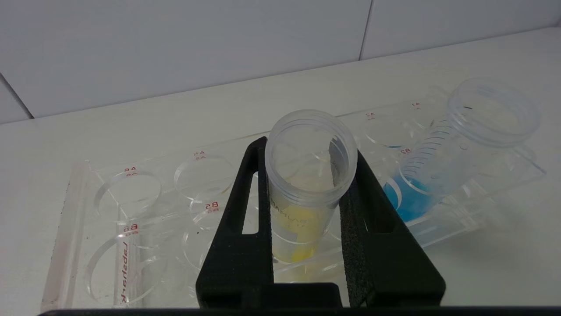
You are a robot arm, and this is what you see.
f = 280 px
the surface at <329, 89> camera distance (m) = 0.338
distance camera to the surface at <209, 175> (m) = 0.245
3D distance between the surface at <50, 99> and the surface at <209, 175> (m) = 0.202
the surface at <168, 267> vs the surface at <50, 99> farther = surface at <50, 99>
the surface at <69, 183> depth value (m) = 0.240
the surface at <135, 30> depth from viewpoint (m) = 0.276
